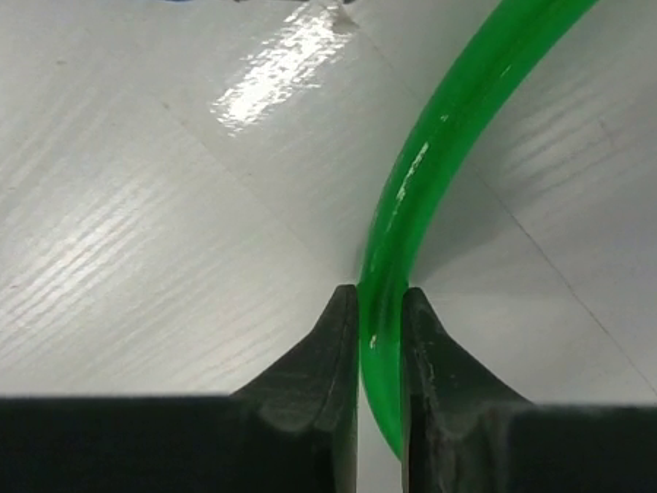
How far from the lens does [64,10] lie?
12.7 centimetres

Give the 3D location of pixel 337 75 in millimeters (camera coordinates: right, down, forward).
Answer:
(2, -38, 125)

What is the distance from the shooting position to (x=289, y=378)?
0.087 m

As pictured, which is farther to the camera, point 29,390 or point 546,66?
point 29,390

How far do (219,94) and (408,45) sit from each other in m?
0.044

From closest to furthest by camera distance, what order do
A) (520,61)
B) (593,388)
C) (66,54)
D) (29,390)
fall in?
1. (520,61)
2. (66,54)
3. (593,388)
4. (29,390)

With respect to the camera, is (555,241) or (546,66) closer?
(546,66)

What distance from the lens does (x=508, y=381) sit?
17.1 cm

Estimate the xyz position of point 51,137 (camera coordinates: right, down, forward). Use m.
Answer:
(-0.069, -0.027, 0.148)

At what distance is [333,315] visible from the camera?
118 mm

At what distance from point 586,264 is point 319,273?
0.071m

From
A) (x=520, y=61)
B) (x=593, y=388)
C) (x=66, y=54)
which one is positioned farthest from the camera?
(x=593, y=388)

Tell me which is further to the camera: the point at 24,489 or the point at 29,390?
the point at 29,390

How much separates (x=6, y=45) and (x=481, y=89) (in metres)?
0.107

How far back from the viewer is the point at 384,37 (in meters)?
0.118

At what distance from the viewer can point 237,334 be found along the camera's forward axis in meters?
0.179

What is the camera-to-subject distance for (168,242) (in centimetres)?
16.2

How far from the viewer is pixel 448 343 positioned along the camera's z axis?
10.1cm

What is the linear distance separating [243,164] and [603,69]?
8.5 cm

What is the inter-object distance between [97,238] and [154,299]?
2.5cm

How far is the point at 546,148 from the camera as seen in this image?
125 millimetres

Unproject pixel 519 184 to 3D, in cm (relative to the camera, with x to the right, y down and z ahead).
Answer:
(4.5, -1.5, 13.2)

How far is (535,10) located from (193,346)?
0.454ft
